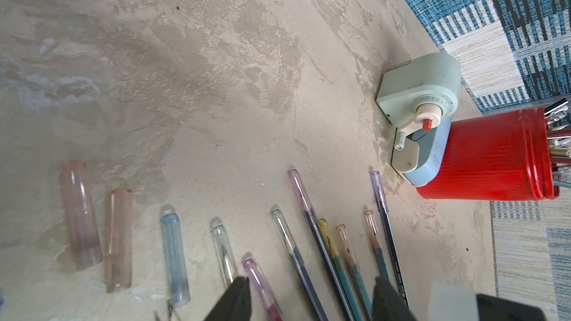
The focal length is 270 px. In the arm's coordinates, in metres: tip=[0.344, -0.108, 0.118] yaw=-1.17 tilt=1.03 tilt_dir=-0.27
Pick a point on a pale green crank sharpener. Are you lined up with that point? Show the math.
Pale green crank sharpener: pixel (417, 98)
Where the gripper would land if lowered vertically: (314, 290)
Error right in the image ≈ 0.203 m
Error up in the image ≈ 0.144 m
Image right, in the arm's axes = (cos(yaw), sin(yaw)) = (cos(-1.17), sin(-1.17)) = (0.390, -0.921)
Image up, in the arm's axes = (-sin(yaw), cos(yaw)) = (0.921, 0.390)
Move = error right × image right + error up × image up = 0.203 × (0.390, -0.921) + 0.144 × (0.921, 0.390) = (0.212, -0.131) m
Goal = tip + move = (0.344, -0.108) + (0.212, -0.131) = (0.556, -0.239) m
Distance to move = √(0.212² + (-0.131)²) = 0.249 m
Lined up (within 0.02 m)? 0.249 ≥ 0.02, so no
